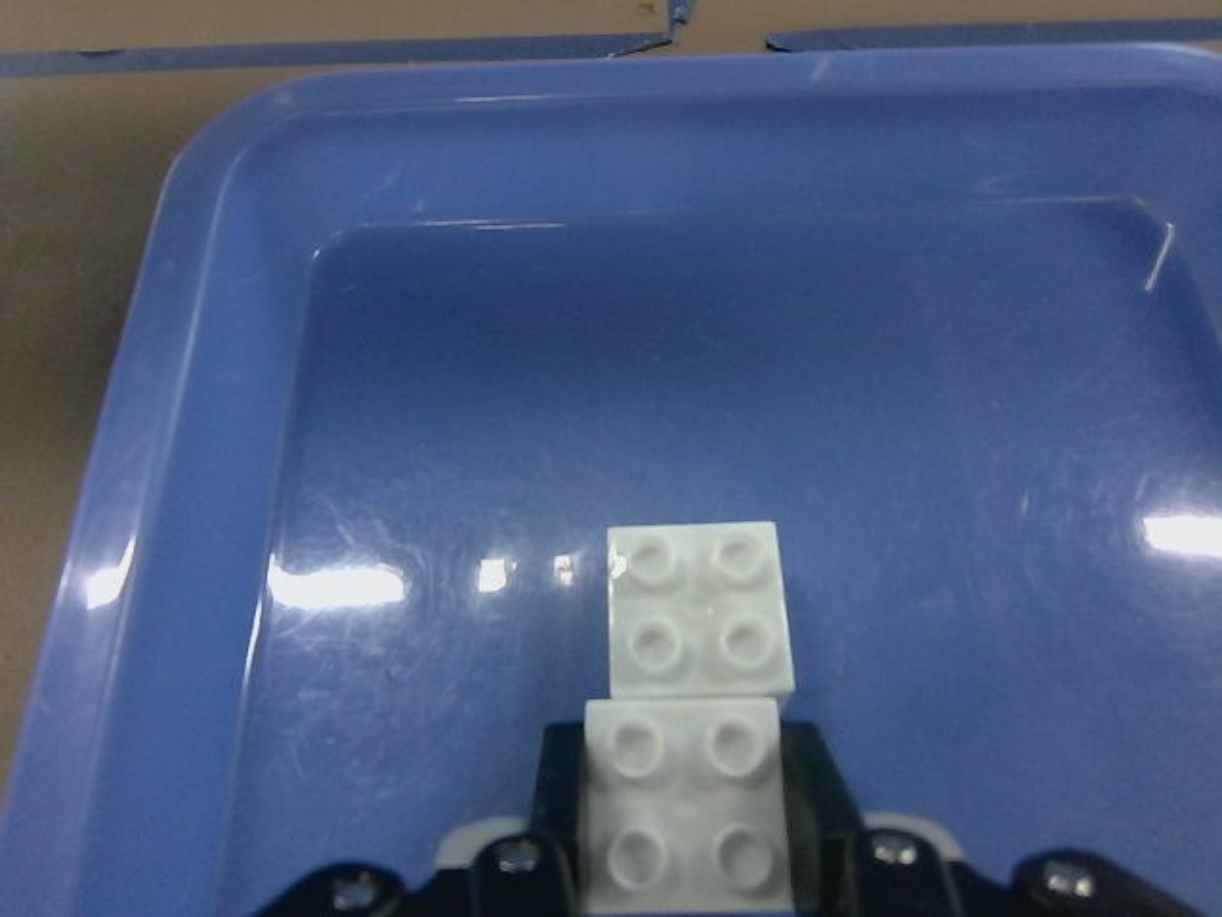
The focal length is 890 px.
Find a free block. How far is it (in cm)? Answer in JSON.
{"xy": [697, 604], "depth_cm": 16.0}
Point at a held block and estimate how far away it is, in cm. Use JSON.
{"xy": [686, 805], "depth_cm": 14.1}
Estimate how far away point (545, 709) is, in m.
0.172
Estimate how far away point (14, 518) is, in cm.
19.4
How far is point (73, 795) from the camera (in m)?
0.139
